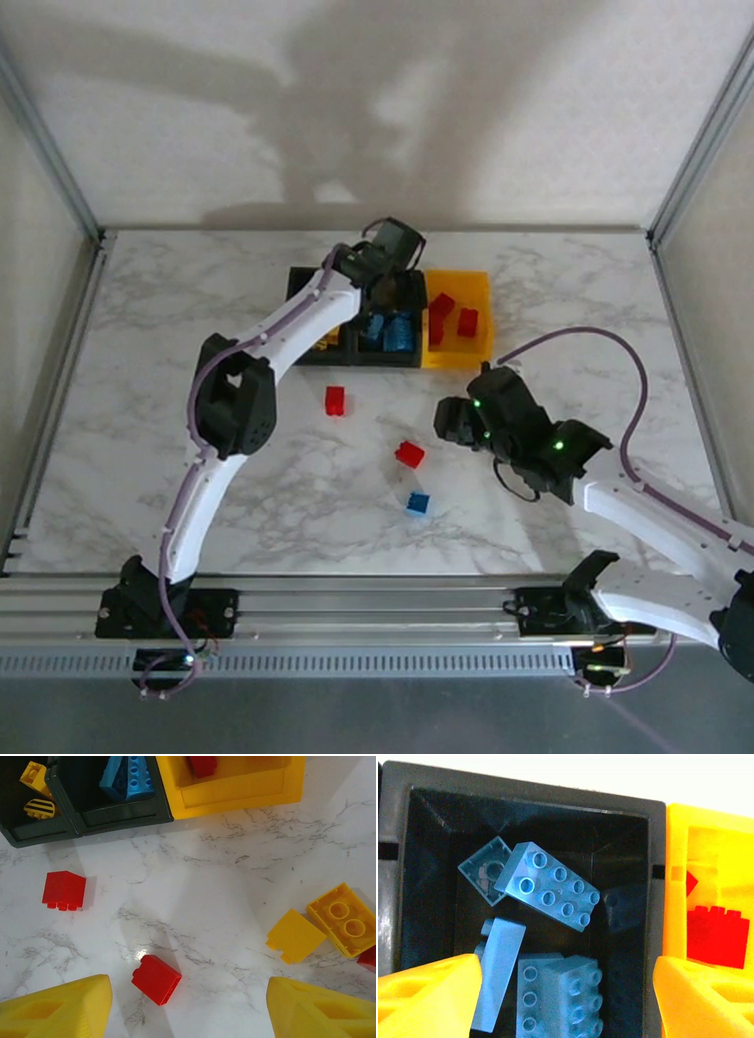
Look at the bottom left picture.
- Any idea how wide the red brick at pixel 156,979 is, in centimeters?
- 4.1 cm
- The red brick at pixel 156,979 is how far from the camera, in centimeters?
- 21.7 cm
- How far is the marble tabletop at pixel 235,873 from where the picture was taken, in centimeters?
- 23.0 cm
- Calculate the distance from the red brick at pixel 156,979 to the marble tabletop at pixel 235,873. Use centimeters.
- 12.7 cm
